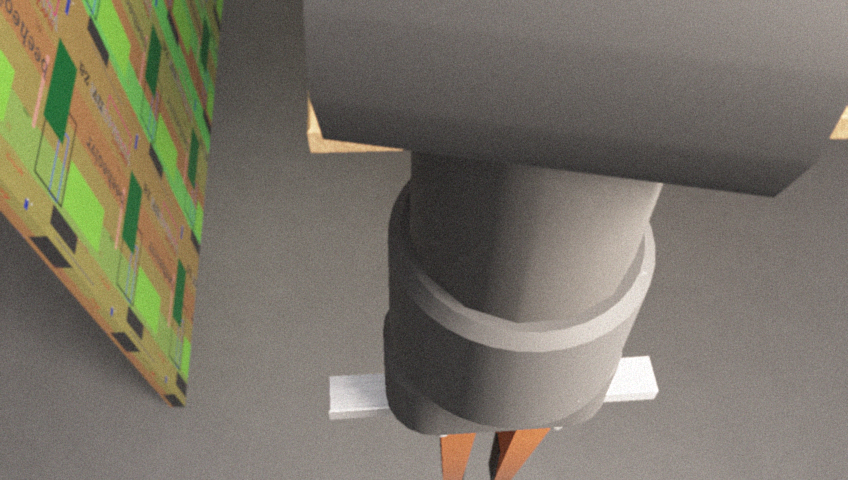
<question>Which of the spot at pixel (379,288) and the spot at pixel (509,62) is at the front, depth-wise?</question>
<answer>the spot at pixel (509,62)</answer>
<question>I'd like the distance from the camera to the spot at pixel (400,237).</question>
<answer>approx. 0.189 m</answer>
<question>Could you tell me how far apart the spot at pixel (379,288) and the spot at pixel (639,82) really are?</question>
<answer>approx. 1.126 m</answer>
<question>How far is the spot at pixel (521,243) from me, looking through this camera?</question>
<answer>approx. 0.155 m</answer>
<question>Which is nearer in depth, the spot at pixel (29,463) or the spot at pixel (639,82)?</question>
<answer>the spot at pixel (639,82)</answer>
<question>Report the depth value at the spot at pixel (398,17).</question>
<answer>approx. 0.109 m</answer>
